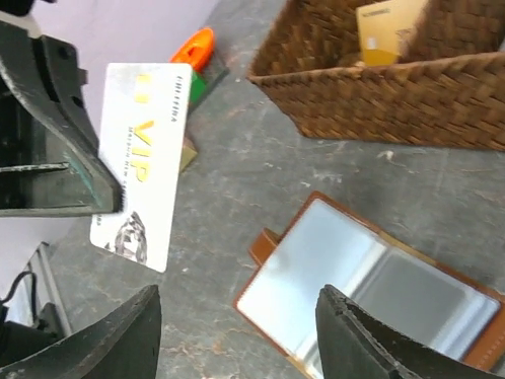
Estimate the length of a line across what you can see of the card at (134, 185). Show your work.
Actual size ≈ 8.4 cm
Edges: (125, 257), (150, 64)
Size in pixels = √((150 - 125)² + (257 - 64)²) = 195 px
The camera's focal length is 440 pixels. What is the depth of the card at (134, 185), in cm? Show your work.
Depth = focal length × actual size / size in pixels = 440 × 8.4 / 195 = 19.0 cm
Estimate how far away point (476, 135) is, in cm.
25.2
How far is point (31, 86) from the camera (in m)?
0.22
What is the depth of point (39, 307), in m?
0.66
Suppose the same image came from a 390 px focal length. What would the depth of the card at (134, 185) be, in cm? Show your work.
Depth = focal length × actual size / size in pixels = 390 × 8.4 / 195 = 16.8 cm
